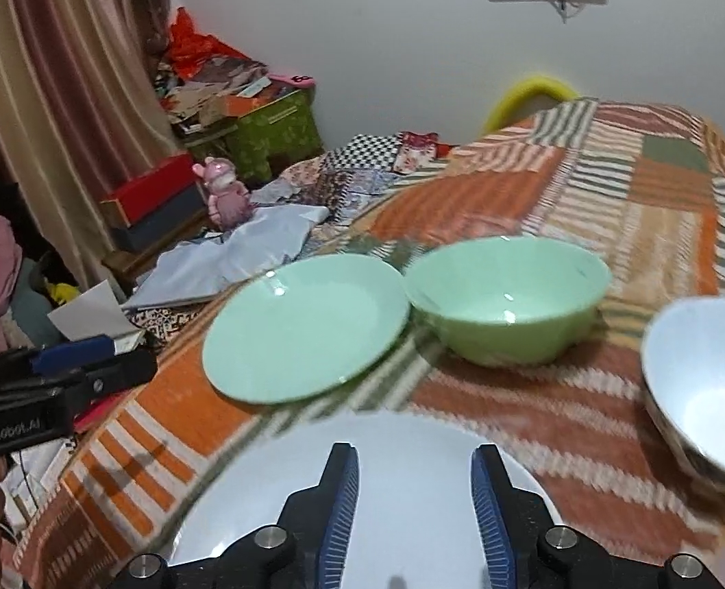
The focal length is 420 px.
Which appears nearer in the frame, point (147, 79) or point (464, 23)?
point (464, 23)

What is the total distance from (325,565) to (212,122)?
1723 mm

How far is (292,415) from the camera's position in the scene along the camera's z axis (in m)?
0.278

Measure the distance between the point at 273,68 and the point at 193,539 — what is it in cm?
206.2

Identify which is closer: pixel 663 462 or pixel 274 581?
pixel 274 581

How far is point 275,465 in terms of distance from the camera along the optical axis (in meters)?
0.216

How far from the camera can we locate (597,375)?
0.234 metres

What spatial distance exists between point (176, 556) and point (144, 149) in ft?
6.114

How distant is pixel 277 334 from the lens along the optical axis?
0.365 m

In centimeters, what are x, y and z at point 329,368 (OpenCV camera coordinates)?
(-2.4, 5.4, 31.0)

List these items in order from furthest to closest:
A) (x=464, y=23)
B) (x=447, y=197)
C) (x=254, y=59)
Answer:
(x=254, y=59), (x=464, y=23), (x=447, y=197)

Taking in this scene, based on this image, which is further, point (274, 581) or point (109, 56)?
point (109, 56)

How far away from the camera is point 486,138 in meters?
0.676

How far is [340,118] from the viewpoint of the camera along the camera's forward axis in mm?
1836

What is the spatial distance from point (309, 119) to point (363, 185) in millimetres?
941

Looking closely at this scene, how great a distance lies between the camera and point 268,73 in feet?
5.980

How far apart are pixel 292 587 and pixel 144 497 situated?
0.252 metres

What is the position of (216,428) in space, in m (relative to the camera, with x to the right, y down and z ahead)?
(-0.109, 0.094, 0.289)

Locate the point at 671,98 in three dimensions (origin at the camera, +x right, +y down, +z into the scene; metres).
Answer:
(1.037, -0.747, 1.081)

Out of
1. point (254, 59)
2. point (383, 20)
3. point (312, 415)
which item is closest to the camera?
point (312, 415)

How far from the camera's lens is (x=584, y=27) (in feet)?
3.626

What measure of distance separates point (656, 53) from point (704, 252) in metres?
1.236

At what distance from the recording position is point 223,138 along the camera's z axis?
1.564 m
